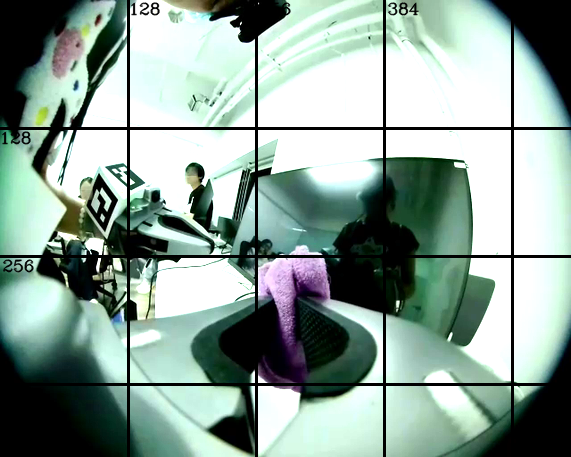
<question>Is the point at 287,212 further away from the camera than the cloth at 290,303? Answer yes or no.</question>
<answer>Yes.</answer>
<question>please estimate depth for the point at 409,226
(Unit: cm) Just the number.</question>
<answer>17.1</answer>
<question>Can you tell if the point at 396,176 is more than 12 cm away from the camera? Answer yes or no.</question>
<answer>Yes.</answer>
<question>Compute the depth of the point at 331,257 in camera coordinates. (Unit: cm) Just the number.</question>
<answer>25.0</answer>
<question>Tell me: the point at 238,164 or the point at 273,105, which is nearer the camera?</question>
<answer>point at 273,105</answer>
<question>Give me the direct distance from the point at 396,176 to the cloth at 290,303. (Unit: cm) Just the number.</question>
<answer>27.8</answer>
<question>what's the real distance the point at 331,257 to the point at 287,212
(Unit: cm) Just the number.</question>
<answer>17.3</answer>
